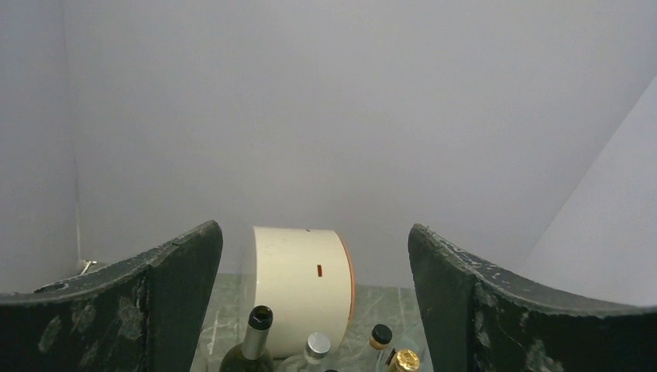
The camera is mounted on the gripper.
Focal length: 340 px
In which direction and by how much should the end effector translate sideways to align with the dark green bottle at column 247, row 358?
left by 9.6 centimeters

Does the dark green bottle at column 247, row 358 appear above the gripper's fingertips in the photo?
no

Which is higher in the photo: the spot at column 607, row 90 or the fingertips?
the spot at column 607, row 90

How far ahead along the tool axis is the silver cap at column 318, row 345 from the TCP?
around 4.0 centimeters

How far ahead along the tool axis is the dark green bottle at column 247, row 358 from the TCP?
around 1.8 centimeters

